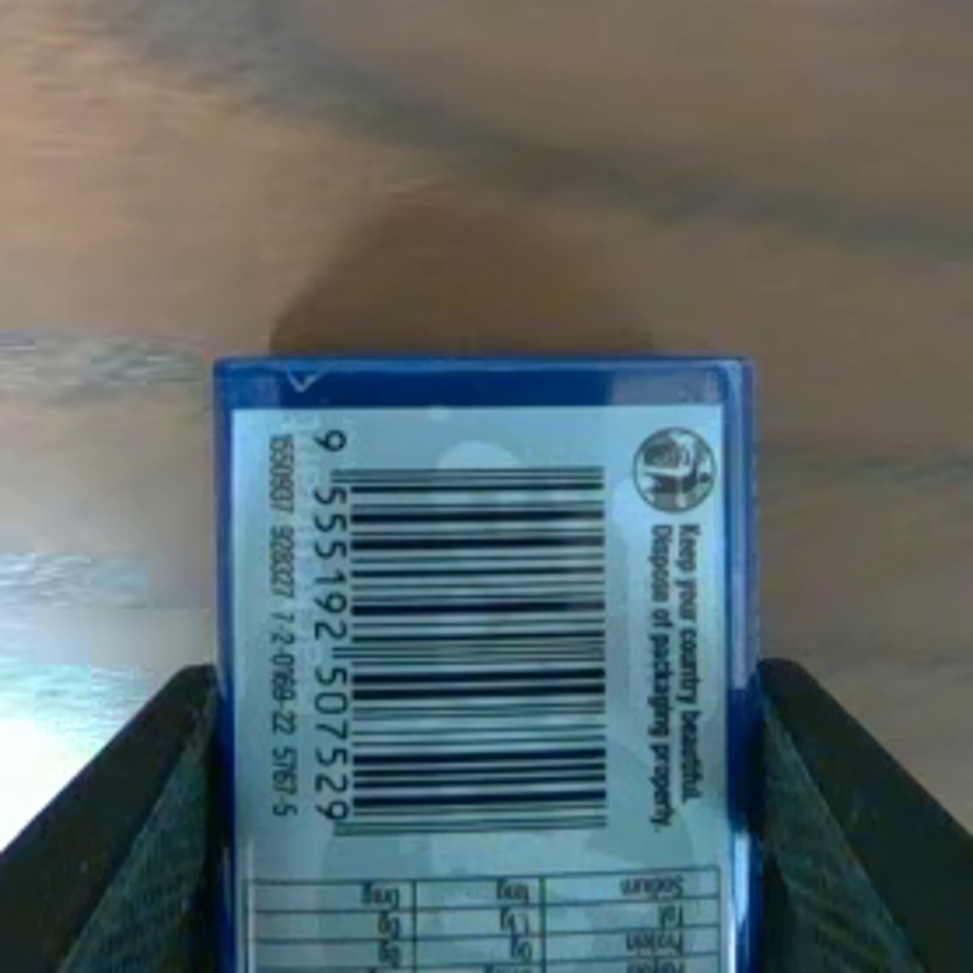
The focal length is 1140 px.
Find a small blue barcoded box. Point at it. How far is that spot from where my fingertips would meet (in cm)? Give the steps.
Where the fingertips would meet: pixel (470, 755), depth ≈ 9.5 cm
Small blue barcoded box: pixel (488, 512), depth ≈ 7.7 cm
Forward = object depth − fingertip depth = 7.7 − 9.5 = -1.8 cm
Right of the fingertips ≈ 0.1 cm
Down from the fingertips ≈ -2.3 cm
Straight-line distance = √(forward² + right² + down²) = √((-1.8)² + 0.1² + (-2.3)²) = 2.9 cm
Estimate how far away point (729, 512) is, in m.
0.079
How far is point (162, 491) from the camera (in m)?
0.100
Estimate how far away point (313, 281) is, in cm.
10.1
